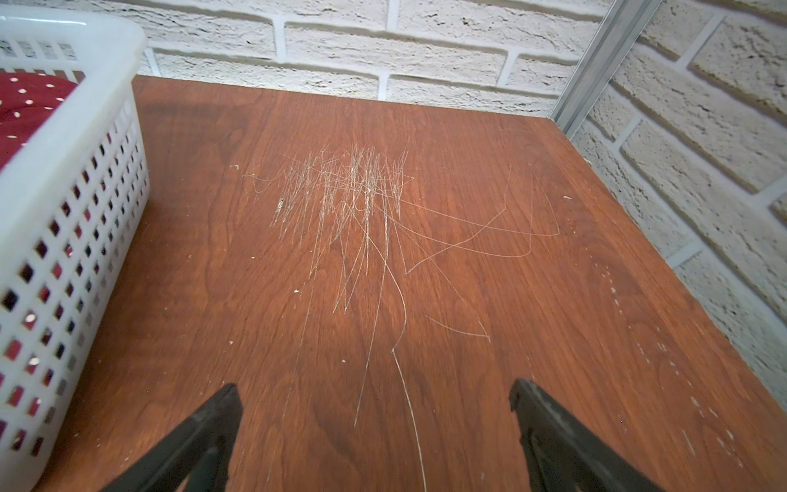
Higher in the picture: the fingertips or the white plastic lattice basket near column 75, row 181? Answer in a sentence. The white plastic lattice basket near column 75, row 181 is higher in the picture.
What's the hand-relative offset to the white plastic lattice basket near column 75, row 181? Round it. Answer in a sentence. For the tool tip to get to the white plastic lattice basket, move it 14 cm to the left, 6 cm up and 6 cm forward.
